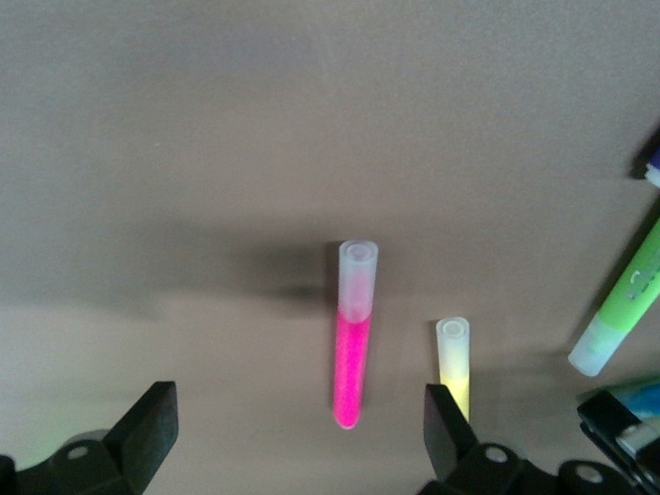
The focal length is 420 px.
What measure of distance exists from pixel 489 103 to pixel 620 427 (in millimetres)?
196

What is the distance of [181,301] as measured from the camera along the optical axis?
0.635 ft

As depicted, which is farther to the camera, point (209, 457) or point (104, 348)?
point (209, 457)

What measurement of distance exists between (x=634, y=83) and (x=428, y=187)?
0.07 meters

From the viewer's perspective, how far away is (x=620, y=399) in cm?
24.9

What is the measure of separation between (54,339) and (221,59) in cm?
16.8

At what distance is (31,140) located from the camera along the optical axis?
14.2 cm

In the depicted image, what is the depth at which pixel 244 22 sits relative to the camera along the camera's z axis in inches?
4.79

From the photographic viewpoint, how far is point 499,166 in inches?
6.08

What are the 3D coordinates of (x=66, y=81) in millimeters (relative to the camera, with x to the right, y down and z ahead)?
(-83, -52, 130)

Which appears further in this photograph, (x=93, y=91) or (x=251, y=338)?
(x=251, y=338)

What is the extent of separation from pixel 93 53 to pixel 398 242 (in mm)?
125

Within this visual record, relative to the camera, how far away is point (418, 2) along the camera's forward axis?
0.394 ft

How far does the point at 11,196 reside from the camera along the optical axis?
15.5 cm

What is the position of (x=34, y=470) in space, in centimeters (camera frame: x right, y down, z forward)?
(-7.4, 5.6, 10.4)

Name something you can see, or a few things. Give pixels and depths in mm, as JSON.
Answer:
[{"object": "pink marker", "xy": [351, 350], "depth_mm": 201}, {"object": "yellow marker", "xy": [453, 360], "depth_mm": 213}, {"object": "green marker", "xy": [628, 300], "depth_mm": 188}]

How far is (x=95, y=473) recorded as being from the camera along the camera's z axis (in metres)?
0.09

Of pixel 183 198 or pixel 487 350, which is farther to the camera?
pixel 487 350
